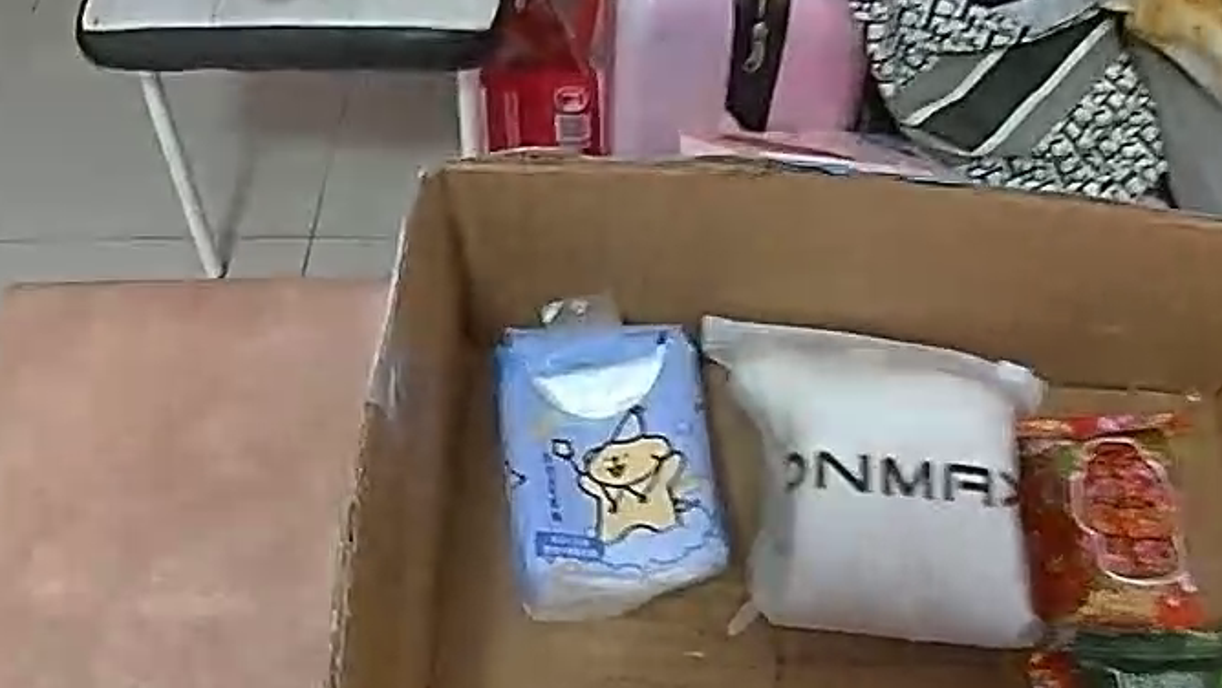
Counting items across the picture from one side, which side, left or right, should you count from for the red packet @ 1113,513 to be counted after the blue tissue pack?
left
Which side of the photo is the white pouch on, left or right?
right
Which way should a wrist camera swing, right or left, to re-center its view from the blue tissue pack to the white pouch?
right
